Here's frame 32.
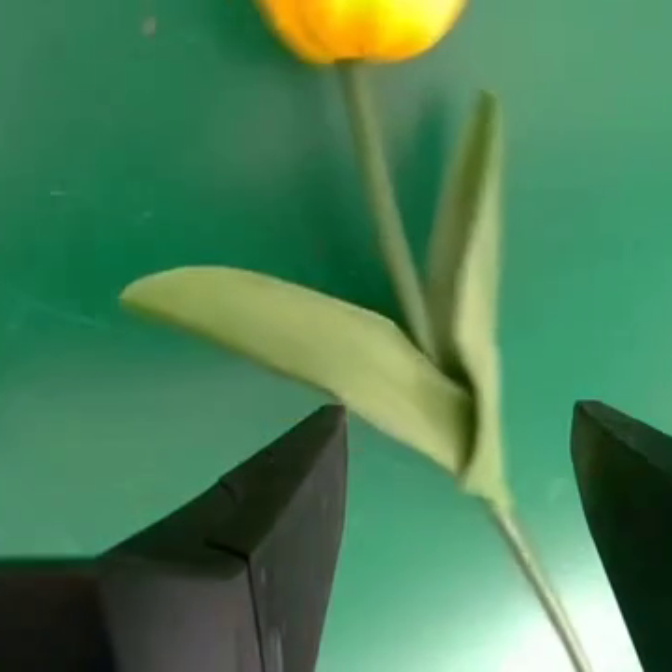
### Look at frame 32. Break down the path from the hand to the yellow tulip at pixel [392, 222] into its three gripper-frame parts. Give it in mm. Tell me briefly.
10 millimeters to the left, 33 millimeters up and 28 millimeters forward.

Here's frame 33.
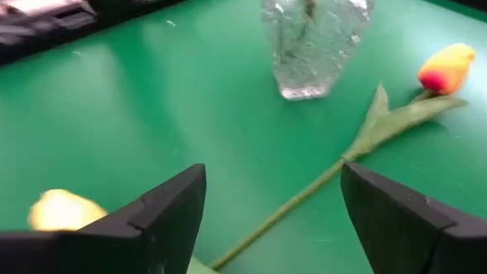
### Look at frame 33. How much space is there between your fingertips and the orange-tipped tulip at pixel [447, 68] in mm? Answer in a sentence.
Distance is 197 millimeters.

